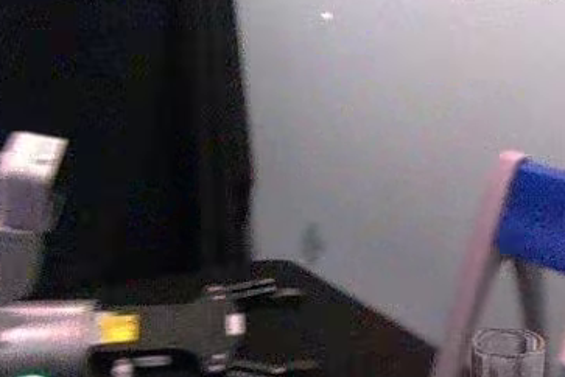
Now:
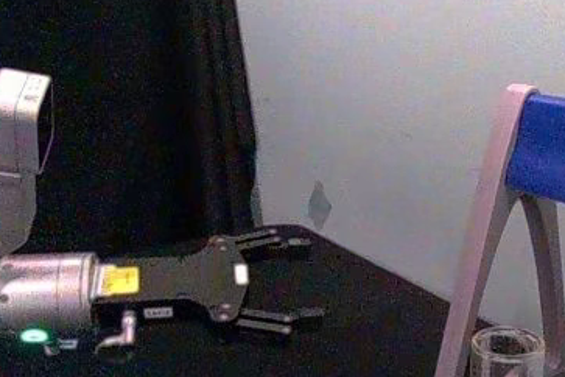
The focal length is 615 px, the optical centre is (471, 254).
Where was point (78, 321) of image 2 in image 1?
[75, 368]
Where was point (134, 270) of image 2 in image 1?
[132, 318]
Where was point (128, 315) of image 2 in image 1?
[120, 364]
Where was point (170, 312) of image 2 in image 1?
[164, 360]
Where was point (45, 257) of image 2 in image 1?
[45, 304]
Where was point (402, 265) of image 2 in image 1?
[391, 310]
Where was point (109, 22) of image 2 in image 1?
[117, 60]
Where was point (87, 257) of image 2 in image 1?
[87, 305]
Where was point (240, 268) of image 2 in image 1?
[235, 319]
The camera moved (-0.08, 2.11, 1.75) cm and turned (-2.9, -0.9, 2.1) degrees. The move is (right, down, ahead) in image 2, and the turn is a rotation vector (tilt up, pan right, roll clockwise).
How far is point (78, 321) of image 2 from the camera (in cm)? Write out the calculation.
Match in image 1: (75, 368)
Lens distortion: small
Without the rotation = (75, 368) rotated by (2.9, 0.9, -2.1) degrees = (96, 349)
Parallax in y = 349 − 321 = 28 px
Pixels from centre = 349 − 254 = 95 px
Depth = (focal length × move down − pixels from centre × move ahead) / parallax = (615 × 2.11 − 95 × 1.75) / 28 = (1297.65 − 166.25) / 28 = 1131.4 / 28 = 40.4 cm
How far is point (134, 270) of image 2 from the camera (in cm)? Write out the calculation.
Match in image 1: (132, 318)
Lens distortion: small
Without the rotation = (132, 318) rotated by (2.9, 0.9, -2.1) degrees = (148, 298)
Parallax in y = 298 − 270 = 28 px
Pixels from centre = 298 − 254 = 44 px
Depth = (focal length × move down − pixels from centre × move ahead) / parallax = (615 × 2.11 − 44 × 1.75) / 28 = (1297.65 − 77) / 28 = 1220.65 / 28 = 43.6 cm
